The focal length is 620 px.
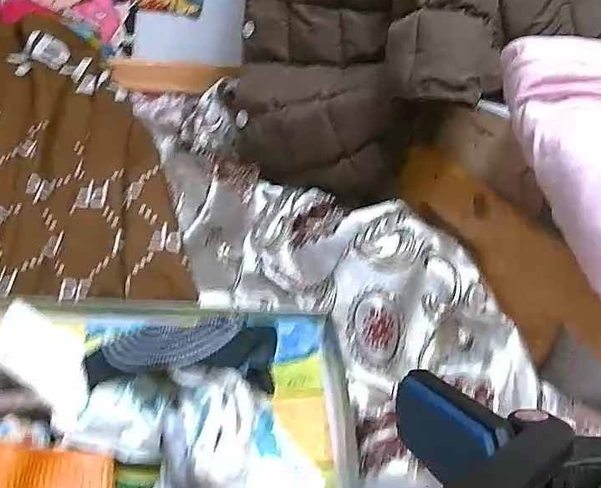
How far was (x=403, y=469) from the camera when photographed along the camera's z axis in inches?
17.69

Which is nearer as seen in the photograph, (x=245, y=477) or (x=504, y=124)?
(x=245, y=477)

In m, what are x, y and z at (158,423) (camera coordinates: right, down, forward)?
(-0.106, 0.137, 0.460)

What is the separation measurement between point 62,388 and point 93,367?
32 millimetres

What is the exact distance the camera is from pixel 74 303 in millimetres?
584

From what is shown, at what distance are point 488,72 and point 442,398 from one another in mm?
651

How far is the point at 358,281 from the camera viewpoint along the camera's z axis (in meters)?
0.65

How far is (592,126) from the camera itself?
1.661 ft

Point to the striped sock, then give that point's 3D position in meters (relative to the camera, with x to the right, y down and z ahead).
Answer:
(180, 348), at (-0.086, 0.075, 0.445)

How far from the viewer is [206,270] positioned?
79.6cm

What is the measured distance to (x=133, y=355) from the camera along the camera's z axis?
0.45 m

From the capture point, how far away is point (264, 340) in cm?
45.1

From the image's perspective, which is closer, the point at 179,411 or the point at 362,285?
the point at 179,411

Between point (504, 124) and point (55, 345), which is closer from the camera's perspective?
point (55, 345)

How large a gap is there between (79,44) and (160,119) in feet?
0.93

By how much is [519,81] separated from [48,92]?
0.61 metres

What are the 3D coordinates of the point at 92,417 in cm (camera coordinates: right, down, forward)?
(-16.0, 13.7, 46.2)

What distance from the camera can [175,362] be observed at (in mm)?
441
